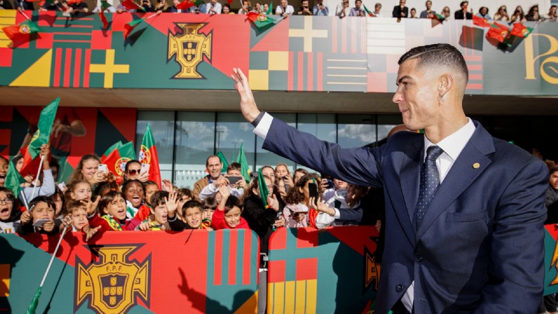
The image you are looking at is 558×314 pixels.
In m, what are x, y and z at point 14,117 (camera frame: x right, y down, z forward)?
(-9.39, -1.41, 13.04)

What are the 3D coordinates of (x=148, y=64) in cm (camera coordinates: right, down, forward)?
(-373, -265, 1049)

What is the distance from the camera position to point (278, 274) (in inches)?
158

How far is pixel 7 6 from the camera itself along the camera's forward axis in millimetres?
11031

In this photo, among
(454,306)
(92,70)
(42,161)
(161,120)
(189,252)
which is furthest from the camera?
(161,120)

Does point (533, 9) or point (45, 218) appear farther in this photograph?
point (533, 9)

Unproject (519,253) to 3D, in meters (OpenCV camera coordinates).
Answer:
(0.93, 0.37, 1.41)

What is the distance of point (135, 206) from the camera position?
5.71 m

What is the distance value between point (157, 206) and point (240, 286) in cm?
168

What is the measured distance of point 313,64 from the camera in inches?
414

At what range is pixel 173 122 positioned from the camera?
45.1 ft

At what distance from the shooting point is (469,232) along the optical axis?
4.98 ft

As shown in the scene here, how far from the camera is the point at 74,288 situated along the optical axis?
3.77 meters

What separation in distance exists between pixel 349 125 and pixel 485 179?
12477mm

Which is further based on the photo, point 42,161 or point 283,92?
point 283,92

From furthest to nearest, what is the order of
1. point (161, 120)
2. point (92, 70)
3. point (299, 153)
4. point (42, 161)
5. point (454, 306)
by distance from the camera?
point (161, 120) → point (92, 70) → point (42, 161) → point (299, 153) → point (454, 306)

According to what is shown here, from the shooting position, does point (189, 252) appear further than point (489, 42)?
No

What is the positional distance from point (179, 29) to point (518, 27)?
379 inches

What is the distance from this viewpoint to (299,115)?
13.7m

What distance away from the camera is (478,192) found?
5.06 feet

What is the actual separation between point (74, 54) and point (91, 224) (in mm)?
8345

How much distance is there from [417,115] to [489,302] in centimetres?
84

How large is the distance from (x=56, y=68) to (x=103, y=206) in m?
7.59
